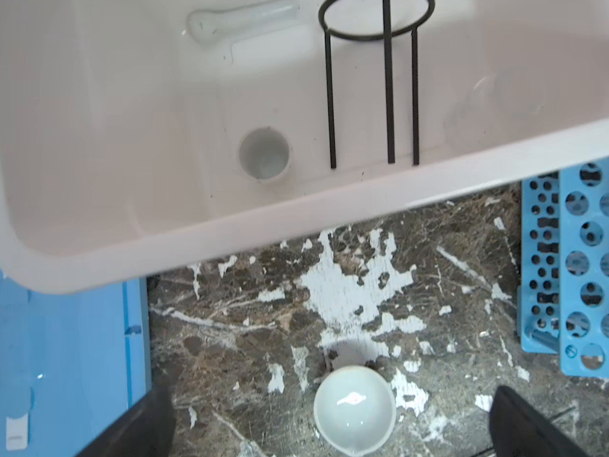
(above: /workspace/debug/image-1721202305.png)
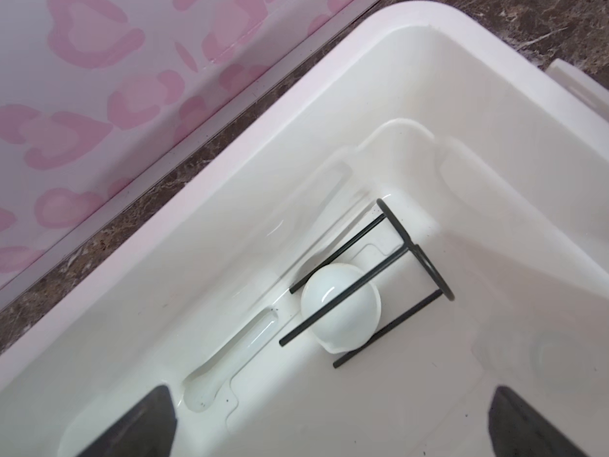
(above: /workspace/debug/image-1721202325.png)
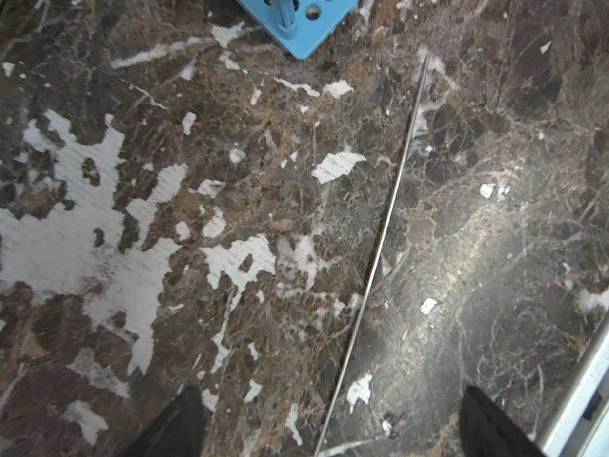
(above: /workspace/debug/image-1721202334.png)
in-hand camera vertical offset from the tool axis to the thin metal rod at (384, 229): up 5mm
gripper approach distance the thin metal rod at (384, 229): 89mm
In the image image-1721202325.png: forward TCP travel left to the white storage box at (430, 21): 108mm
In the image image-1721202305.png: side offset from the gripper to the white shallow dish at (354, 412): right 23mm
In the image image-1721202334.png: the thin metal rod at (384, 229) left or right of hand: right
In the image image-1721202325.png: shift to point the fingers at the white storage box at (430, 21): right 48mm / up 95mm
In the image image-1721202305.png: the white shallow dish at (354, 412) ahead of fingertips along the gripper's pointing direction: 112mm
